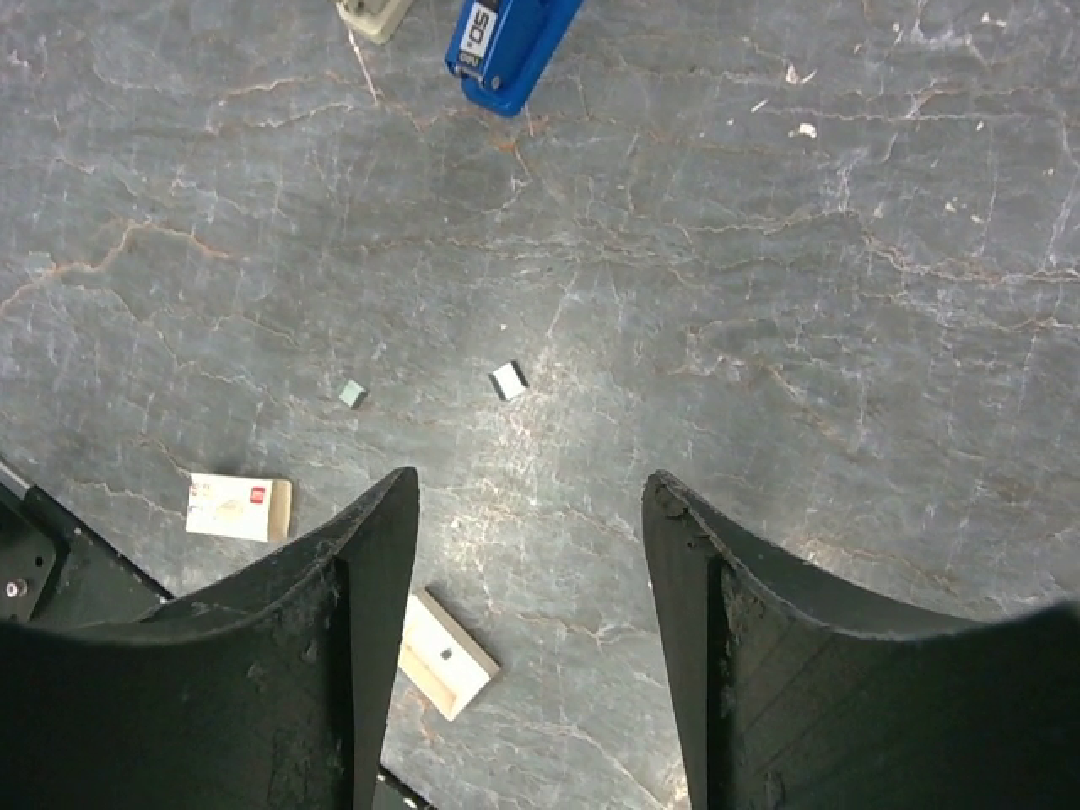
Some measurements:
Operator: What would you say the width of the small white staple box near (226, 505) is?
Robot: 3.0 centimeters
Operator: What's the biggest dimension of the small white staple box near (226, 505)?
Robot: 5.4 centimeters
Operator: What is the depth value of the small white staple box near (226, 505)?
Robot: 33.8 centimeters
